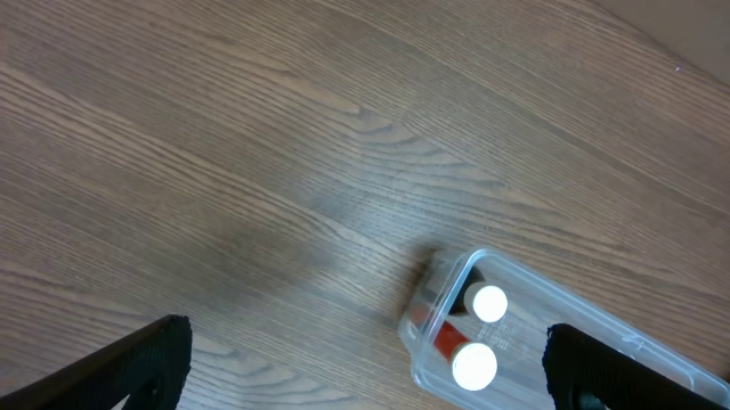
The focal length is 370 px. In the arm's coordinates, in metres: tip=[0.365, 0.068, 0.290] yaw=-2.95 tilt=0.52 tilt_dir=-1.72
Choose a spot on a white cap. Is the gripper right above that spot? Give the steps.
White cap: pixel (472, 359)
Where the gripper would land: (311, 245)
Offset right in the picture ≈ 0.111 m
Offset up in the picture ≈ -0.073 m
Picture right, in the arm's axes = (cos(yaw), sin(yaw)) = (cos(-2.95), sin(-2.95)) = (-0.982, -0.190)
Picture up, in the arm's axes = (-sin(yaw), cos(yaw)) = (0.190, -0.982)
Move = offset right × picture right + offset up × picture up = 0.111 × (-0.982, -0.190) + (-0.073) × (0.190, -0.982) = (-0.123, 0.051) m
Target = tip + move = (0.365, 0.068) + (-0.123, 0.051) = (0.242, 0.119) m
Length of the move = √((-0.123)² + 0.051²) = 0.133 m
Lined up (within 0.02 m)? 0.133 ≥ 0.02, so no
